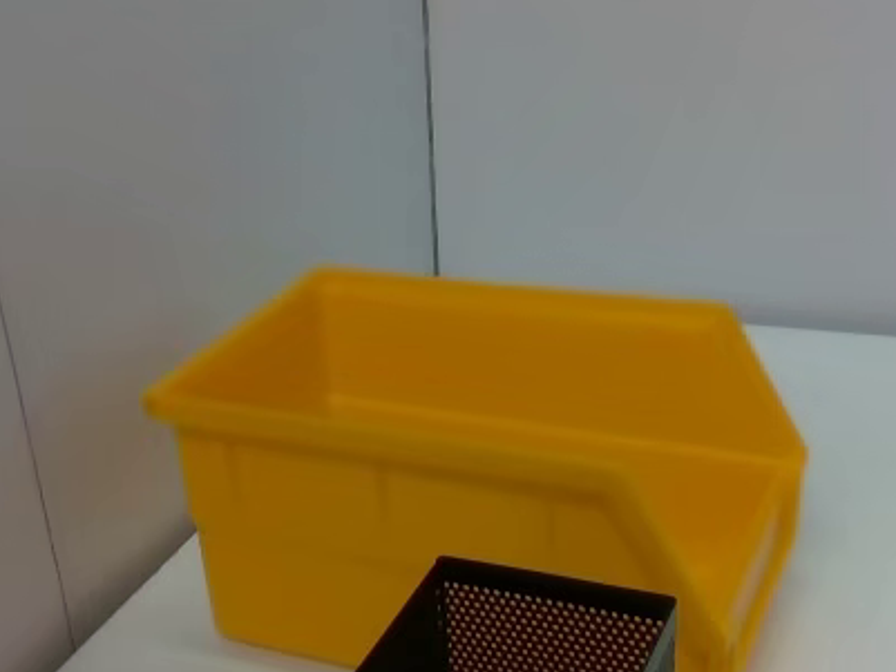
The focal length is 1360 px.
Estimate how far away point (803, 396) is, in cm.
72.2
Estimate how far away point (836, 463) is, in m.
0.66
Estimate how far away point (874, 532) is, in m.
0.60
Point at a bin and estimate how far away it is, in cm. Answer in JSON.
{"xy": [488, 481], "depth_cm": 45.6}
